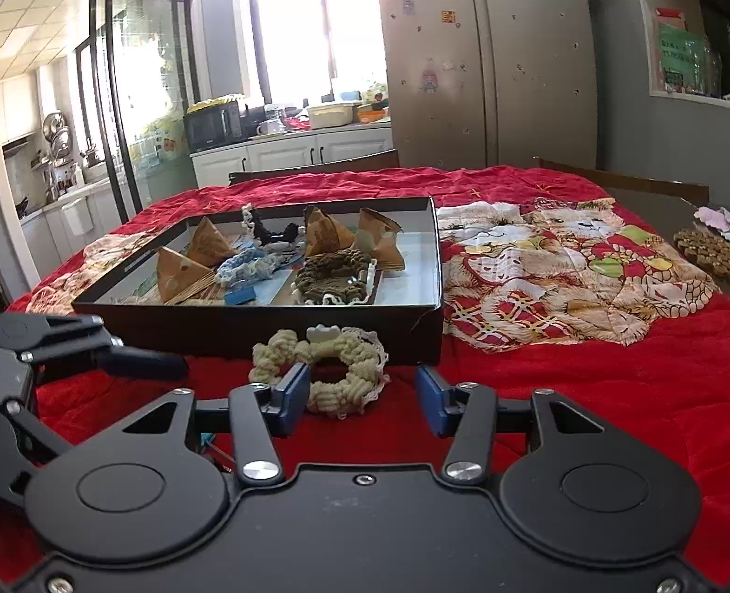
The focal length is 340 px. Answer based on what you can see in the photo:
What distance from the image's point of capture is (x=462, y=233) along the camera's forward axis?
1.179 ft

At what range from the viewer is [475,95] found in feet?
3.838

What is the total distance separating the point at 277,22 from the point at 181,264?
245.2 centimetres

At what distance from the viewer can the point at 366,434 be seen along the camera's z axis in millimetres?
161

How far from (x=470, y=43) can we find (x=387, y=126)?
67.2 centimetres

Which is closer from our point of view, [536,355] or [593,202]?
[536,355]

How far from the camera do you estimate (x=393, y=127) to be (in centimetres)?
132.1

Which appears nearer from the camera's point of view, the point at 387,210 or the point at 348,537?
the point at 348,537

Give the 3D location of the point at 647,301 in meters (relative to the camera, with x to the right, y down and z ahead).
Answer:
(0.229, 0.006, 0.212)

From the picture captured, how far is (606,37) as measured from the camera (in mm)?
853

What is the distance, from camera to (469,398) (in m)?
0.088

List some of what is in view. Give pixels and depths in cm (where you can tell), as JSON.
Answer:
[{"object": "patterned bear cloth", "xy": [566, 267], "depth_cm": 27.6}, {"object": "woven mat", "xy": [706, 251]}, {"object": "black box", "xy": [255, 326], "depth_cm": 20.0}, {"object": "cream crocheted scrunchie", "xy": [322, 365], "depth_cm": 18.5}]

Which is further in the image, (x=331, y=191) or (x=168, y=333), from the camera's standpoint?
(x=331, y=191)

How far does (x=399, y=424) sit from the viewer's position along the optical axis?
164 mm

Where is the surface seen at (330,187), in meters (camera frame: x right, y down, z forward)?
(-0.059, -0.187, 0.575)

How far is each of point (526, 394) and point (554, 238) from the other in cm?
22.9

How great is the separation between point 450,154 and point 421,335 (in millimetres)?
1328

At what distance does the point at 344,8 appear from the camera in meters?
1.669
